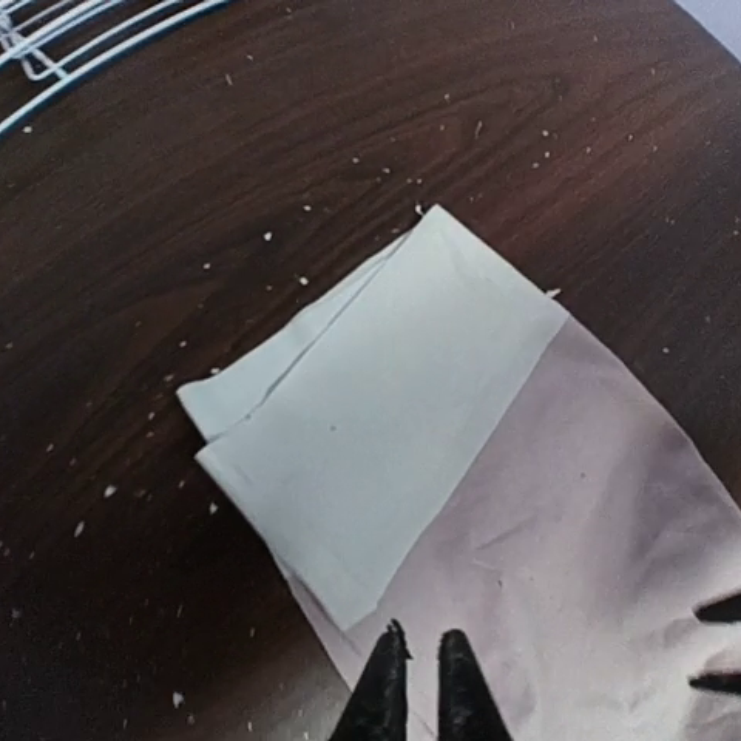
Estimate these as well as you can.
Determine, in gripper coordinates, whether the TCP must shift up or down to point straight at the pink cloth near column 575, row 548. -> down
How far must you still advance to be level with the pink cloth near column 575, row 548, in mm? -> about 87 mm
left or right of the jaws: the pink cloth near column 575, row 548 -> right
